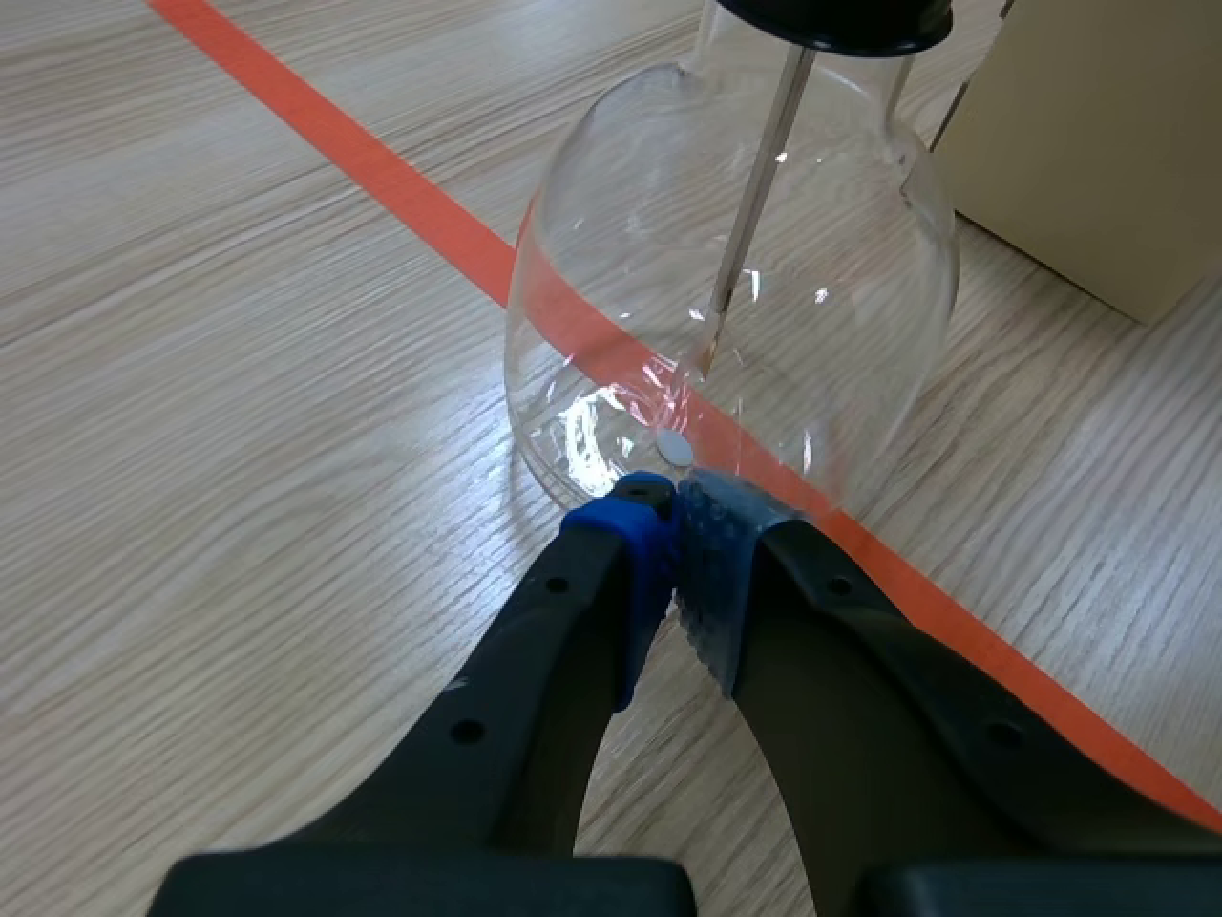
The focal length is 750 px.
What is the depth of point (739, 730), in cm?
16.4
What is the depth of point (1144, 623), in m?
0.191
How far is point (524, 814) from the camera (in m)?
0.064
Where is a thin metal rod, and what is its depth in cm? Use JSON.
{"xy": [799, 58], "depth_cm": 10.7}
